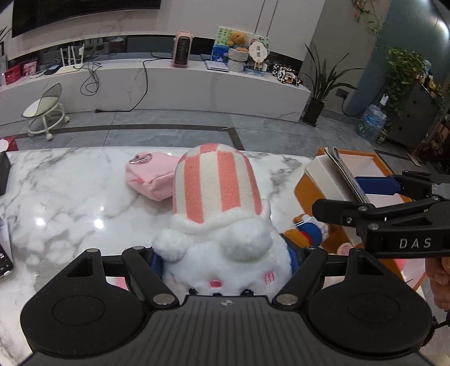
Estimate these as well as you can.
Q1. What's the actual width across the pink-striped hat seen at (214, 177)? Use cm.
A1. 4.6 cm

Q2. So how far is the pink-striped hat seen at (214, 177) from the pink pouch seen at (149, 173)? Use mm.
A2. 218 mm

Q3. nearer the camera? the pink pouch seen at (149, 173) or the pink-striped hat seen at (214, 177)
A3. The pink-striped hat

